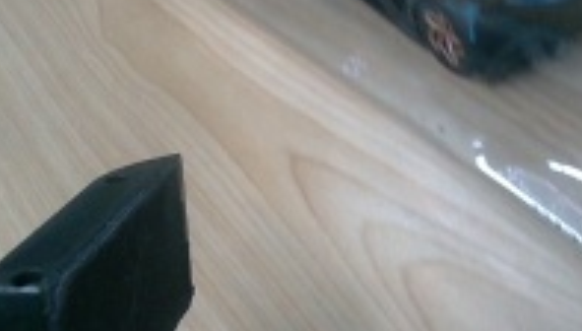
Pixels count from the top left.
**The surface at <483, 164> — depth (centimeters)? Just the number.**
15.3

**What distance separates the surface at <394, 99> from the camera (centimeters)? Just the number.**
17.6

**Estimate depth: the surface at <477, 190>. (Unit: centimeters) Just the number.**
14.9

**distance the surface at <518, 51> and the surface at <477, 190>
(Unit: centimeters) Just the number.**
4.1

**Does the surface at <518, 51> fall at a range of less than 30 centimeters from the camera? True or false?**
true

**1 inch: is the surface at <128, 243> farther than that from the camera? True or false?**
true

